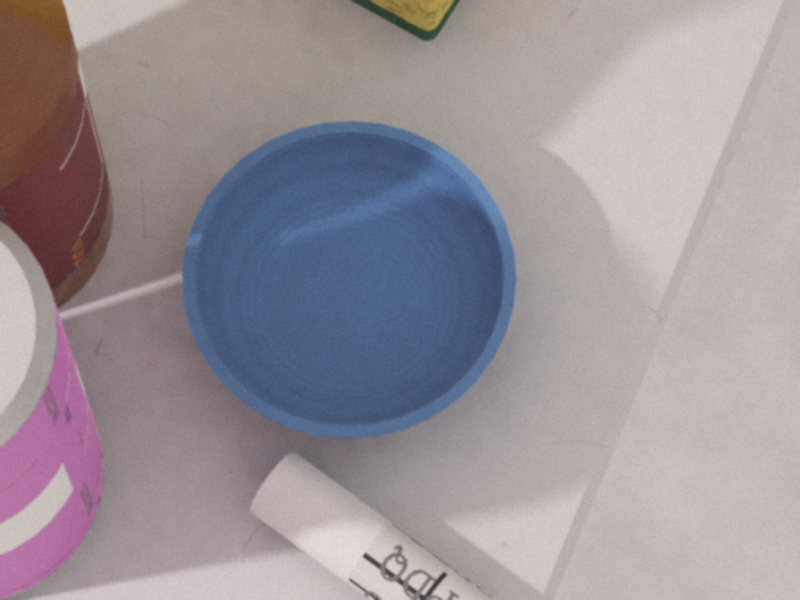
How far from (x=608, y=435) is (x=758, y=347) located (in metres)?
0.98

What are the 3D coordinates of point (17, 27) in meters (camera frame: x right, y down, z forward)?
(-0.084, -0.060, 0.674)

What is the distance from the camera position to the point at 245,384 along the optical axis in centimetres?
76.1

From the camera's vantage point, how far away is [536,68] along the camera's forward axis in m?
0.81

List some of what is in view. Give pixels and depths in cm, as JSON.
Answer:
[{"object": "bowl", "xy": [349, 279], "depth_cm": 78.3}]

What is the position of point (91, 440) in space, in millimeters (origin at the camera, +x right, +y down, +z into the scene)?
(-74, 34, 733)

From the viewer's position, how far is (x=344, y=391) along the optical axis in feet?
2.54

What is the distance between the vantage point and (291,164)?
780 millimetres

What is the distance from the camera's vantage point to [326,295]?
0.78 m

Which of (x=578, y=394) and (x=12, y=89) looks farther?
(x=578, y=394)

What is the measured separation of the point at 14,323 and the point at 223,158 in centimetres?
15.3

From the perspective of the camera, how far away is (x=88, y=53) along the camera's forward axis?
31.76 inches

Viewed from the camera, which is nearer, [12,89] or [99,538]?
[12,89]

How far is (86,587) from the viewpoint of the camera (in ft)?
2.50

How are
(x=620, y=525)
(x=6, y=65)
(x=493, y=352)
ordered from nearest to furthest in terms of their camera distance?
(x=6, y=65) < (x=493, y=352) < (x=620, y=525)

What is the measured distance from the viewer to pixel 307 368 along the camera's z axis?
0.78 m

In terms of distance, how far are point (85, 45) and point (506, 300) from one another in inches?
5.37

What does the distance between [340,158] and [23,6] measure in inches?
5.06
